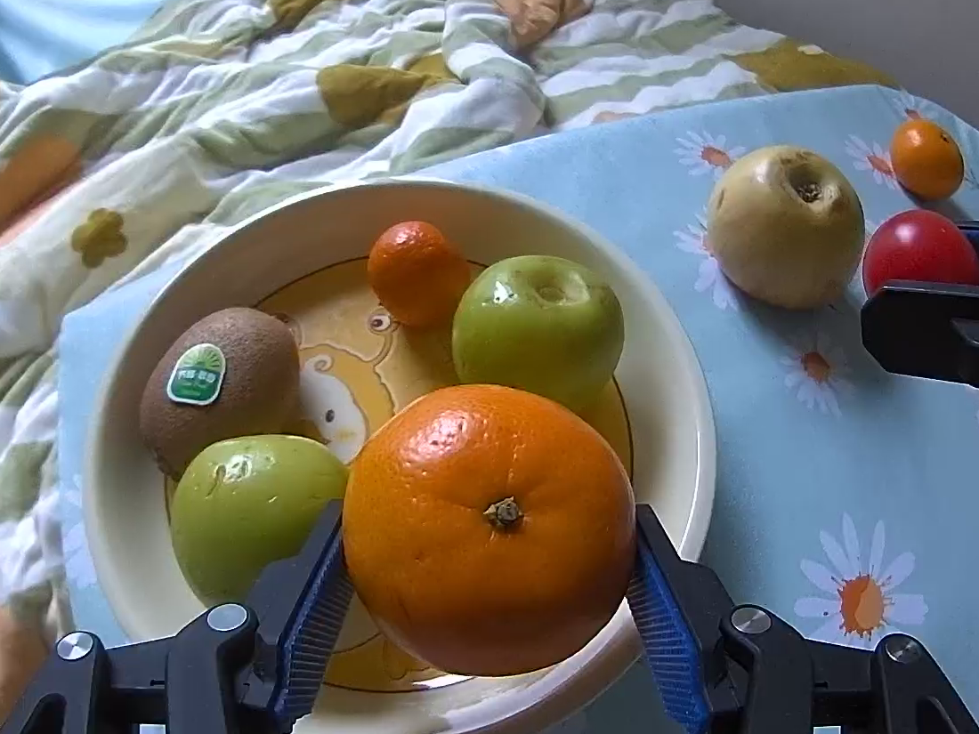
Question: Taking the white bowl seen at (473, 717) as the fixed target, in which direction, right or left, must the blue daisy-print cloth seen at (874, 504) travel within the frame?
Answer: left

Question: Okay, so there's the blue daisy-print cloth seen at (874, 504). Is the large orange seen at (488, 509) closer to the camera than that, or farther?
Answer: closer

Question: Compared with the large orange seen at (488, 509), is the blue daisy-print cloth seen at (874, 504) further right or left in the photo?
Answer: right

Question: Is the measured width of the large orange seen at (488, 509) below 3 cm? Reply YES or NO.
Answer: NO

